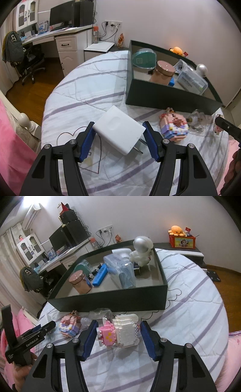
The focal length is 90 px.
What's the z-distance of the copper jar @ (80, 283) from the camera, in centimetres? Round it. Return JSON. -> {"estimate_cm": 21}
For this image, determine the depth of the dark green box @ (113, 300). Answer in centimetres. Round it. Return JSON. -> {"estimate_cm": 14}
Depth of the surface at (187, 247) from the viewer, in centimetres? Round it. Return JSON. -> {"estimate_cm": 75}
